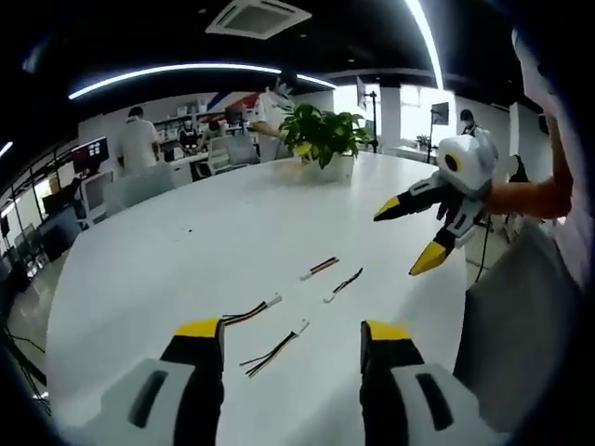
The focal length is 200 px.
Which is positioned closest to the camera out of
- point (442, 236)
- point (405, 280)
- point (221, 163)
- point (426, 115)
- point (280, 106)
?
point (442, 236)

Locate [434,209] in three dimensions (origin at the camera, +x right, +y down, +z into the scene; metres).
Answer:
(0.451, -0.070, 0.522)

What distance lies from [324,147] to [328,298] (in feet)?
1.870

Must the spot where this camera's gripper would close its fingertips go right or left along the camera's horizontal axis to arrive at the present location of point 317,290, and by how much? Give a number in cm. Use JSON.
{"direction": "right", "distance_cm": 3.4}

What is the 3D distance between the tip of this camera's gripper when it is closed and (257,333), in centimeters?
12.9

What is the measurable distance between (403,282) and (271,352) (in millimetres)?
225

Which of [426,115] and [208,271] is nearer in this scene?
[208,271]

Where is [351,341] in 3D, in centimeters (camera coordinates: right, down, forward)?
(6.5, 13.1, 19.9)

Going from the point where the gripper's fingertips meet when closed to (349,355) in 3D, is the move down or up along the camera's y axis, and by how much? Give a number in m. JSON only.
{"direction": "down", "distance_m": 0.090}

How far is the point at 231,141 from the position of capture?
7.059 feet

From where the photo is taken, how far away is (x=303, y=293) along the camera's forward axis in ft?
0.908

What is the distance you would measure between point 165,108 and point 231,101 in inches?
84.47

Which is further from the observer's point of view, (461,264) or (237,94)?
(237,94)

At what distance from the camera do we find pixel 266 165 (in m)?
1.207

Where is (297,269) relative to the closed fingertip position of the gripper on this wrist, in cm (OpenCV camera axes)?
(0.3, 1.5, 20.0)

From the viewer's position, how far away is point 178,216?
567mm

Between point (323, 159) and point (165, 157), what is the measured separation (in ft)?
18.239

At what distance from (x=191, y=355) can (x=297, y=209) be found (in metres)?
0.499

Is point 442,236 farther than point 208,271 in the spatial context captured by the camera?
No

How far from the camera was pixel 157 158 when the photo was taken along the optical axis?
200.4cm

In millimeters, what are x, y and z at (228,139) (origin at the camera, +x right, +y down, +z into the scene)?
(-841, -1122, 2126)

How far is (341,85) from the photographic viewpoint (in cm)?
457.3

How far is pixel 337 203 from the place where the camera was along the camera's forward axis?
569mm

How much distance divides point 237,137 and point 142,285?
2374 millimetres

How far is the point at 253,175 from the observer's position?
98.4cm

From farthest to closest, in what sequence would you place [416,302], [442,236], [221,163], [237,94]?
1. [237,94]
2. [221,163]
3. [416,302]
4. [442,236]

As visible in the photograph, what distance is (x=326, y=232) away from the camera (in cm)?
42.7
